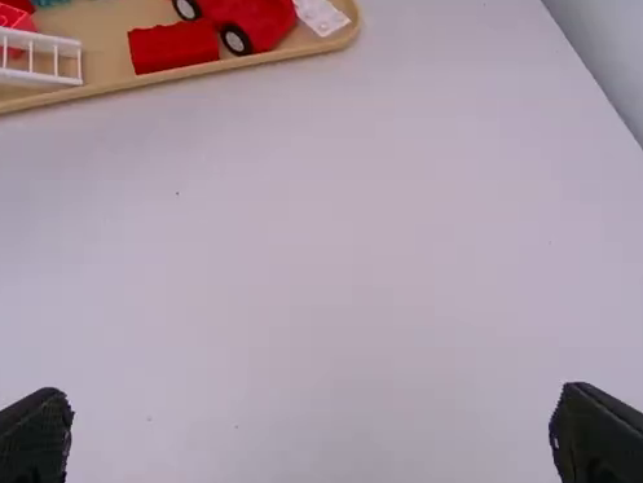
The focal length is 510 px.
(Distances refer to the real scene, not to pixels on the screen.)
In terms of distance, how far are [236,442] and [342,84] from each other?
10.55 inches

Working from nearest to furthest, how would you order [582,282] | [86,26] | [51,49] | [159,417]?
[159,417]
[582,282]
[51,49]
[86,26]

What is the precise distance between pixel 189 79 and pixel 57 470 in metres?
0.343

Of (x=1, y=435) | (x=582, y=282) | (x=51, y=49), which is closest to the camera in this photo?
(x=1, y=435)

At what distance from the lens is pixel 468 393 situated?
0.987ft

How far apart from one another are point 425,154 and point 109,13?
280 mm

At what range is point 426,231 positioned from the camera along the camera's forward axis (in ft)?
1.132

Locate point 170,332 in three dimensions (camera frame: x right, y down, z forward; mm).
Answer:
(-90, 54, 302)

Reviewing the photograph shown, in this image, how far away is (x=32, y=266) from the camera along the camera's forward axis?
312 mm

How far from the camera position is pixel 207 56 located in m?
0.377

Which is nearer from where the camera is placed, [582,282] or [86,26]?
[582,282]

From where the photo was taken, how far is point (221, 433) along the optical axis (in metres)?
0.280

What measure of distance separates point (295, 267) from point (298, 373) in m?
0.067

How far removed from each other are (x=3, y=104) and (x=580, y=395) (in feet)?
1.295

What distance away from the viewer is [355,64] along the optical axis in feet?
1.331

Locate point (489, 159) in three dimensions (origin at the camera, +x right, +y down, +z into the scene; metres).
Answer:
(0.124, -0.060, 0.376)

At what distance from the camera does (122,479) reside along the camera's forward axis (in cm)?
26.7

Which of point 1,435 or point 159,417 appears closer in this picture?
point 1,435

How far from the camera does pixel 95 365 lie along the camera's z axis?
0.290m

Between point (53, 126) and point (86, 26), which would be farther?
point (86, 26)

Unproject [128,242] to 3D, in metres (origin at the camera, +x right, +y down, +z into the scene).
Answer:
(-0.124, 0.001, 0.324)

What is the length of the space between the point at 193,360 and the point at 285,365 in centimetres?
5.4

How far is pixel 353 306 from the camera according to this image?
0.318 m
